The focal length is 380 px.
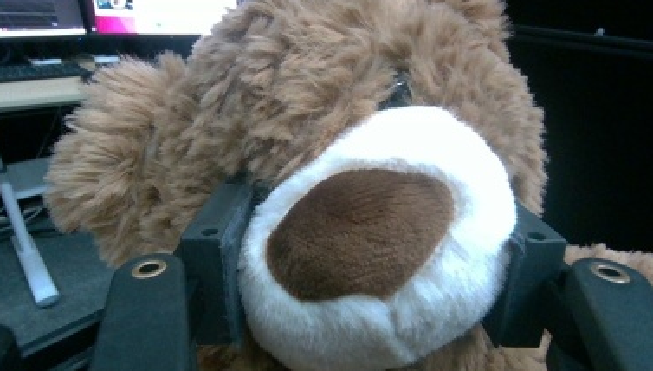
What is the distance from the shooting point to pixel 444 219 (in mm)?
78

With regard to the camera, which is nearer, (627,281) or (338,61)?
(627,281)

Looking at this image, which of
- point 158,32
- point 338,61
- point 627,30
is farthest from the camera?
point 158,32

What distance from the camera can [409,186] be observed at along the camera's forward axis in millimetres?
80

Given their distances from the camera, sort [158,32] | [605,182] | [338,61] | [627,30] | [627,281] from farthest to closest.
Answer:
1. [158,32]
2. [605,182]
3. [627,30]
4. [338,61]
5. [627,281]

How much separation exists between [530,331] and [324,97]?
6.9 centimetres

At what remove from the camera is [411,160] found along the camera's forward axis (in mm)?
80

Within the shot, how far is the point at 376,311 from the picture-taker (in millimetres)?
75

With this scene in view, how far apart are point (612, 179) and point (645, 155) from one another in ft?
0.355

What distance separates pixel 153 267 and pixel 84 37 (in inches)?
65.19

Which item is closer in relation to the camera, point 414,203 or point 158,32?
point 414,203

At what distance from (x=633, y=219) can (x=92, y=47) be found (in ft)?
6.331

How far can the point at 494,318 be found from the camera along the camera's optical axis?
0.082 m

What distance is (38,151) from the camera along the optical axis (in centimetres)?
158.6

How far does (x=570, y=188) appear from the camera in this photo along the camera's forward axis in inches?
46.07

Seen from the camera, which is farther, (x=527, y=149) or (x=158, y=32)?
(x=158, y=32)

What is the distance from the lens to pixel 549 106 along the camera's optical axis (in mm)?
1078

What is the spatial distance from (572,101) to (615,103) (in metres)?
0.096

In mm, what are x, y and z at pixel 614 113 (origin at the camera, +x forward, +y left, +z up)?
(985, -747, 187)

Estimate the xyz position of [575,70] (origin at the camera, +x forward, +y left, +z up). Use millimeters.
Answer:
(991, -652, 301)

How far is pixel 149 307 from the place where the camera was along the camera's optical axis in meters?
0.061

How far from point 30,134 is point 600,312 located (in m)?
1.975

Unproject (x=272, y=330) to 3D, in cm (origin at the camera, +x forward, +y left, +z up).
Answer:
(8.0, 1.2, -3.1)
